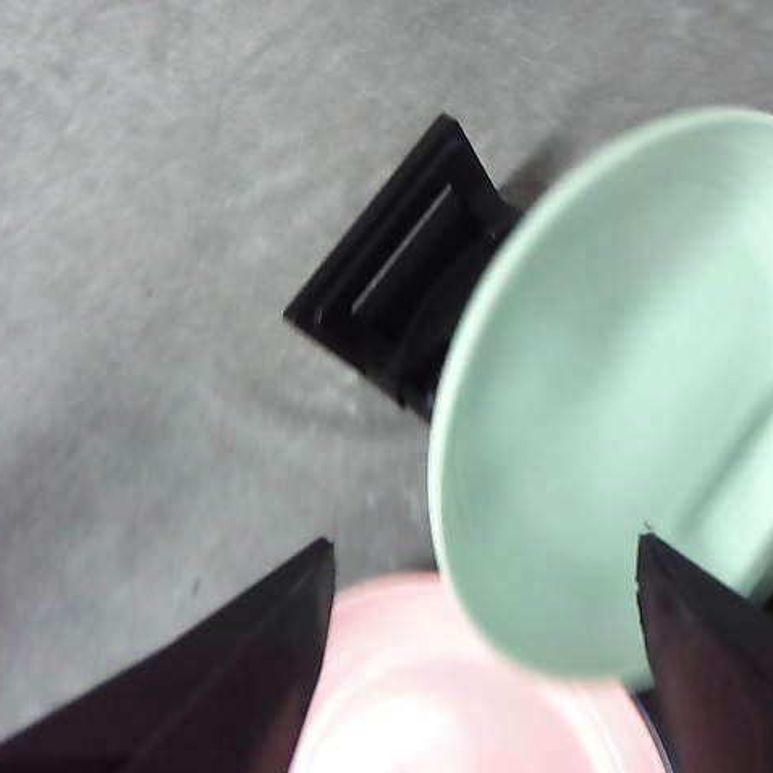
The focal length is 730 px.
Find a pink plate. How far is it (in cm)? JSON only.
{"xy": [416, 696], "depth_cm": 33.2}
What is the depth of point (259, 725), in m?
0.092
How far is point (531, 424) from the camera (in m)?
0.241
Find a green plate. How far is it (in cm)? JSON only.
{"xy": [665, 364], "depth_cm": 27.2}
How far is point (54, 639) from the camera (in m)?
0.398
